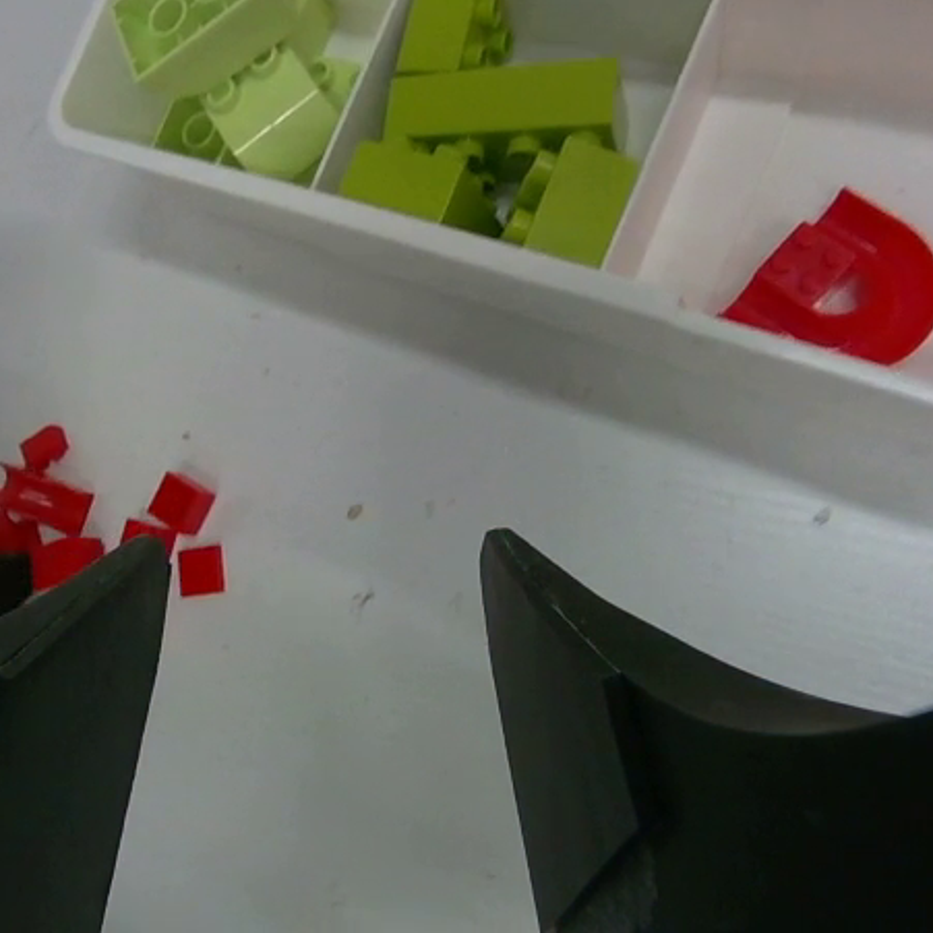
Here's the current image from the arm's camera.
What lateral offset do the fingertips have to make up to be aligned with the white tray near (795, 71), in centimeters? 12.4 cm to the right.
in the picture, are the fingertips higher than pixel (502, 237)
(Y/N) N.
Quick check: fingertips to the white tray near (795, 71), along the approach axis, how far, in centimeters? 13.2 cm.
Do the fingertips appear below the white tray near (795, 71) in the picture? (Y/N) Y.
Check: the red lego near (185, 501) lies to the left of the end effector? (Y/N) Y.
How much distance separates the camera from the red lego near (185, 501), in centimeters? 27.2 cm.
